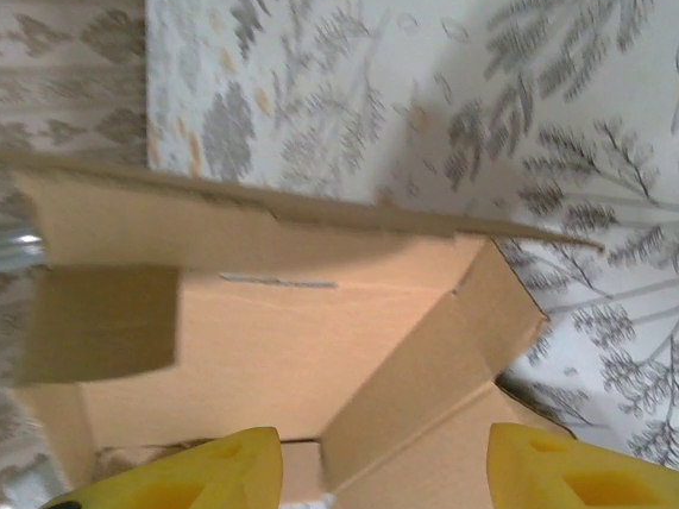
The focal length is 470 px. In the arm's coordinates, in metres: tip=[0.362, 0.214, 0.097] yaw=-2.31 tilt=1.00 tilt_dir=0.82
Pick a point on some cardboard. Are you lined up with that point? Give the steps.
Cardboard: at (221, 295)
Going straight down, the gripper lands at: (618, 327)
Offset right in the picture ≈ -0.083 m
Offset up in the picture ≈ 0.002 m
Picture right, in the arm's axes = (cos(yaw), sin(yaw)) = (cos(-2.31), sin(-2.31)) = (-0.674, -0.739)
Picture up, in the arm's axes = (-sin(yaw), cos(yaw)) = (0.739, -0.674)
Move = offset right × picture right + offset up × picture up = -0.083 × (-0.674, -0.739) + 0.002 × (0.739, -0.674) = (0.057, 0.060) m
New position = tip + move = (0.362, 0.214) + (0.057, 0.060) = (0.419, 0.274) m
Distance to move = √(0.057² + 0.060²) = 0.083 m
Lined up (within 0.02 m)? 0.083 ≥ 0.02, so no
